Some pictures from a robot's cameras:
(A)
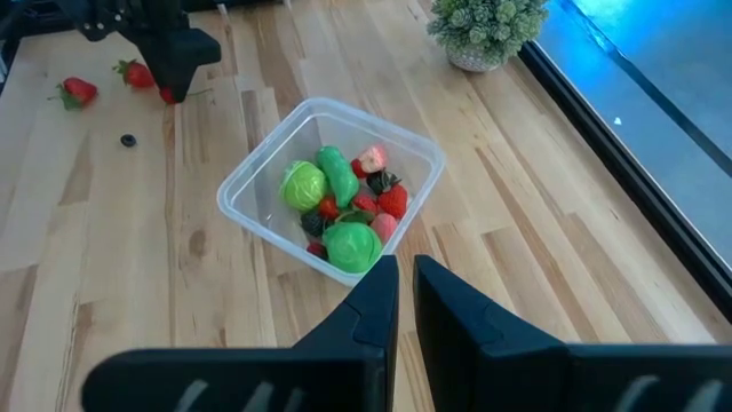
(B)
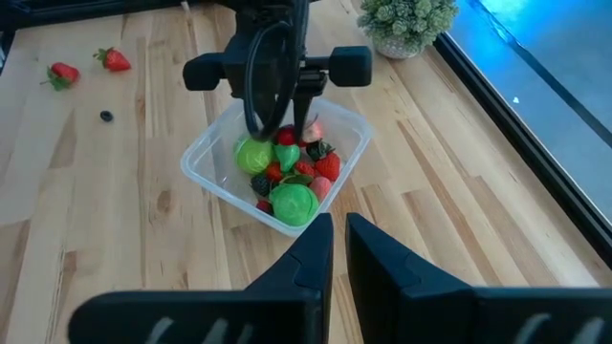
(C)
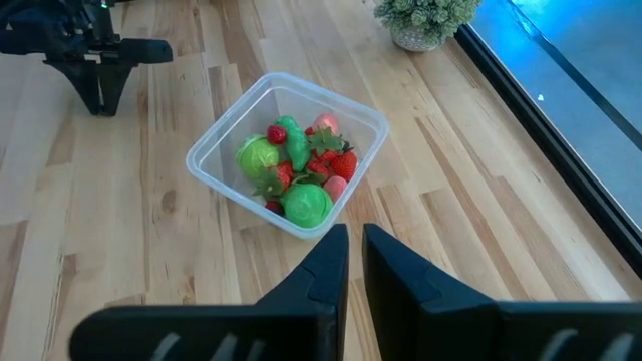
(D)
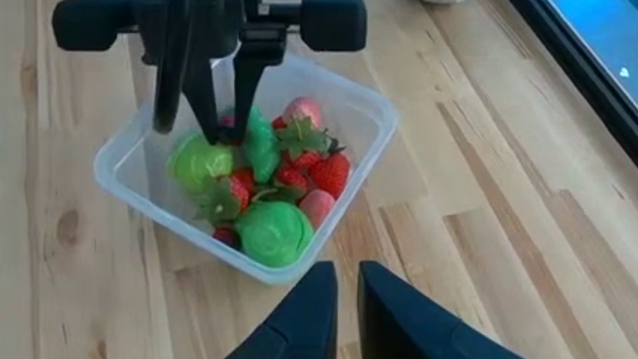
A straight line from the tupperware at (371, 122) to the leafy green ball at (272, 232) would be 12.4 centimetres long.
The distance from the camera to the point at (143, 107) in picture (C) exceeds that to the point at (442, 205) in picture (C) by 7.1 centimetres.
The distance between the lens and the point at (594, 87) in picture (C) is 177.7 centimetres.
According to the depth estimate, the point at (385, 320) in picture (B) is 6.6 centimetres from the camera.
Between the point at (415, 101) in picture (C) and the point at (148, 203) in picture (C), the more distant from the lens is the point at (415, 101) in picture (C).
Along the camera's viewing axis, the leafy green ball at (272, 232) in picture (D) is 33.6 centimetres out.
